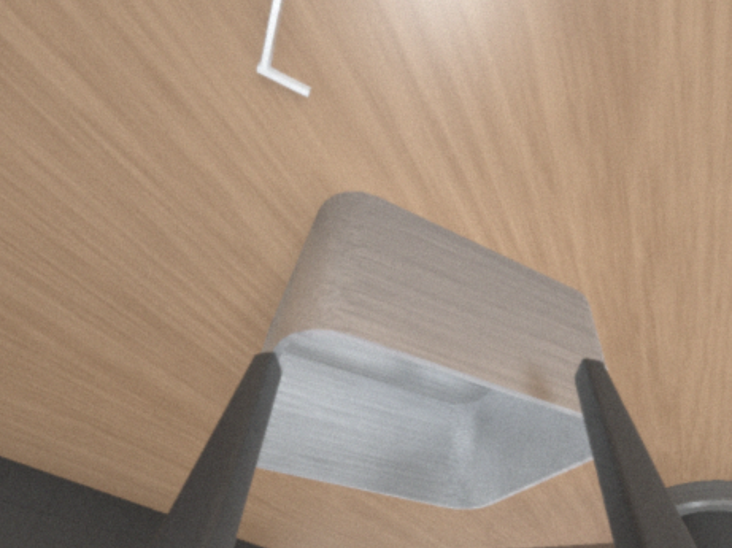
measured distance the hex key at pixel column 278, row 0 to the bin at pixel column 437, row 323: 10.2 centimetres
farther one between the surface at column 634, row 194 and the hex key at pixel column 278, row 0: The surface at column 634, row 194
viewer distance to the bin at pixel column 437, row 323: 14.2 centimetres
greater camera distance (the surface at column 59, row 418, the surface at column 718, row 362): The surface at column 59, row 418
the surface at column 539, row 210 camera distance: 16.7 centimetres
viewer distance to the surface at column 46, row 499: 50.4 centimetres
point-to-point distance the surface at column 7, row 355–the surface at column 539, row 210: 32.4 centimetres
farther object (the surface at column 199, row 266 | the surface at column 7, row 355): The surface at column 7, row 355
